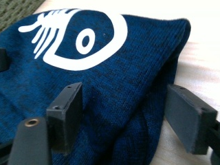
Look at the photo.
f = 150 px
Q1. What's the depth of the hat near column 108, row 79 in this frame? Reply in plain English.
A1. It's roughly 99 mm from the lens.

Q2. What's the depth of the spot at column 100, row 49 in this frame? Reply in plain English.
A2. It's roughly 109 mm from the lens.

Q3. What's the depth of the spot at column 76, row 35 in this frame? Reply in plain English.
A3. It's roughly 124 mm from the lens.

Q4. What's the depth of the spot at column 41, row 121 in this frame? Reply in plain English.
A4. It's roughly 61 mm from the lens.

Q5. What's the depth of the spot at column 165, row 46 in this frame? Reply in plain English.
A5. It's roughly 89 mm from the lens.

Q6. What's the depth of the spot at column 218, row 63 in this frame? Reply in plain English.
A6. It's roughly 115 mm from the lens.

